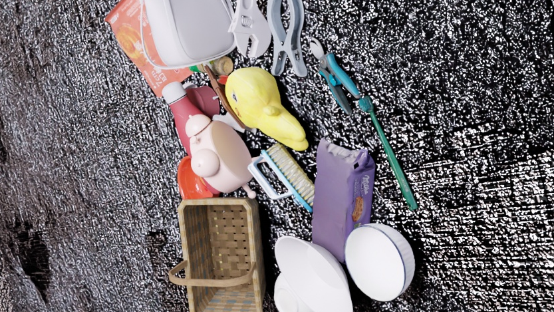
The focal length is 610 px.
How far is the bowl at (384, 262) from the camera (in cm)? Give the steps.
Edges: (380, 223), (380, 301)
True size across the line of sight: about 12.1 cm
Apparent size = 301 - 223 = 78 px
Distance = focal length * true size / apparent size = 610 * 12.1 / 78 = 94.6 cm
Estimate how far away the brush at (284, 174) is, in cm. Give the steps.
Edges: (262, 149), (310, 212)
True size across the line of sight: about 14.1 cm
Apparent size = sqrt((310 - 262)^2 + (212 - 149)^2) = 79 px
Distance = focal length * true size / apparent size = 610 * 14.1 / 79 = 108.9 cm
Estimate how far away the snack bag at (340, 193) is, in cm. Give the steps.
Edges: (348, 149), (339, 261)
True size across the line of sight: about 18.5 cm
Apparent size = sqrt((348 - 339)^2 + (261 - 149)^2) = 112 px
Distance = focal length * true size / apparent size = 610 * 18.5 / 112 = 100.8 cm
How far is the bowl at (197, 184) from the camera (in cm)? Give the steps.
Edges: (184, 157), (216, 197)
True size across the line of sight: about 11.1 cm
Apparent size = sqrt((216 - 184)^2 + (197 - 157)^2) = 51 px
Distance = focal length * true size / apparent size = 610 * 11.1 / 51 = 132.8 cm
